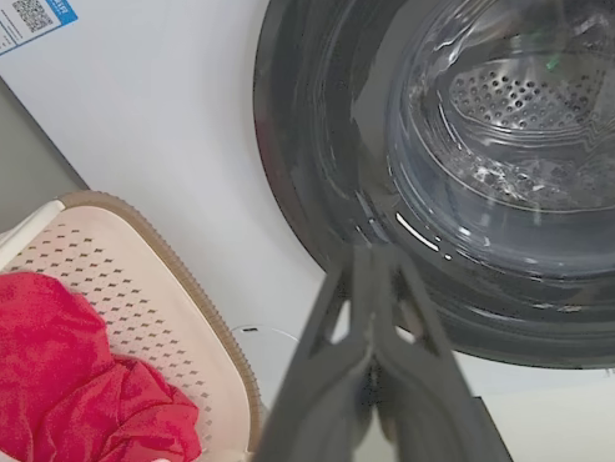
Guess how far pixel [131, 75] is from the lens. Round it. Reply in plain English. From where the picture was taken, pixel [131, 75] is about 0.54 metres away.
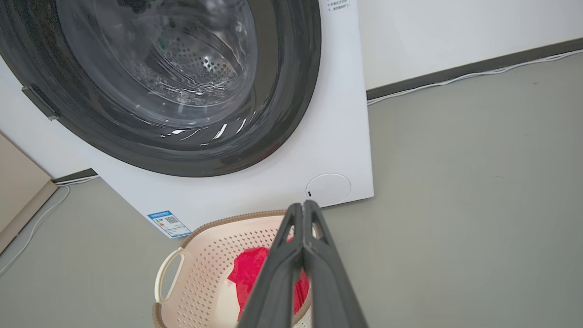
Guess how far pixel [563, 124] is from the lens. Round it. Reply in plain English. From where the picture was taken, pixel [563, 124] is about 0.65 metres away.
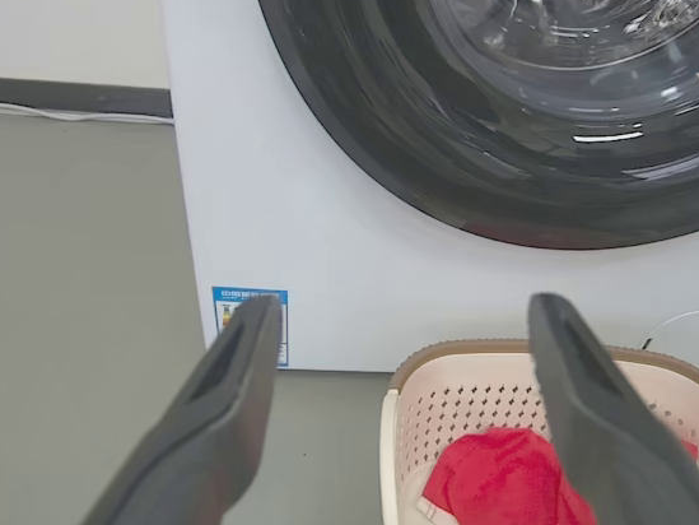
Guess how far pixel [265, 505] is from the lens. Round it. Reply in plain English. From where the picture was taken, pixel [265, 505] is about 0.57 metres away.
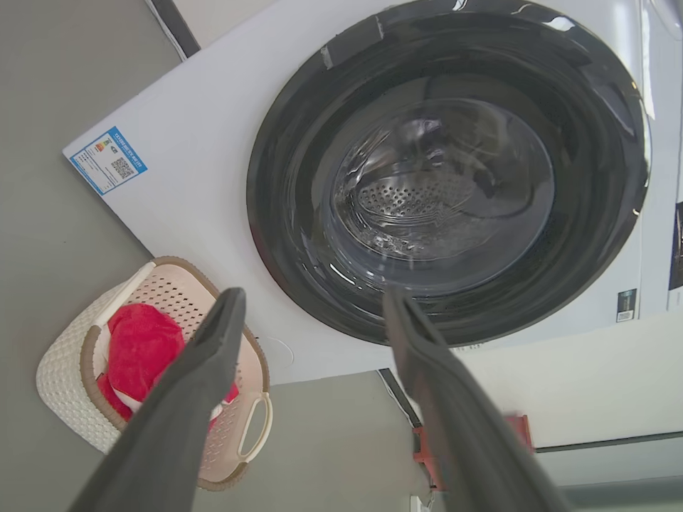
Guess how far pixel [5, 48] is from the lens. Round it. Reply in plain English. From where the picture was taken, pixel [5, 48] is about 0.46 metres away.
